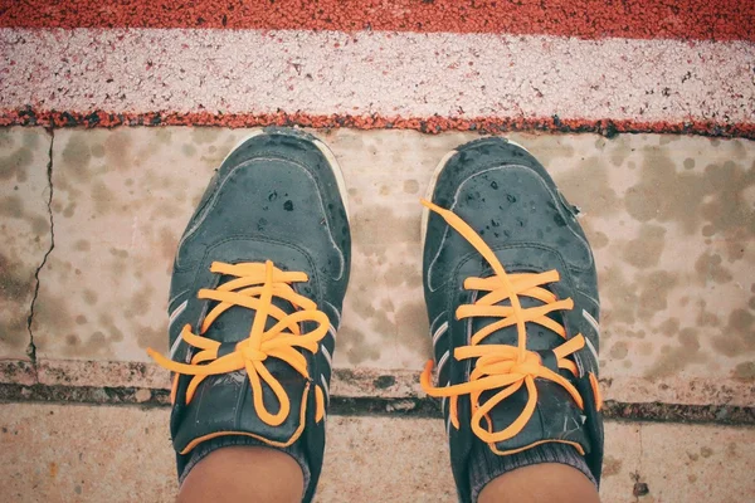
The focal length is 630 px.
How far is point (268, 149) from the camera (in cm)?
40.0
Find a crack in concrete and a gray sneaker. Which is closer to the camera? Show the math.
Crack in concrete: pixel (47, 254), depth ≈ 42.9 cm
Gray sneaker: pixel (511, 308), depth ≈ 37.7 cm
Comparison: 37.7 < 42.9
Closer to the camera: gray sneaker
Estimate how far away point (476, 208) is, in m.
0.399
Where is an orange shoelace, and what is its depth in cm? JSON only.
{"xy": [503, 356], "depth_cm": 36.6}
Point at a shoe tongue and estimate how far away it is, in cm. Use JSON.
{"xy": [549, 392], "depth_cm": 35.4}
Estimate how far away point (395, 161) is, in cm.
41.7
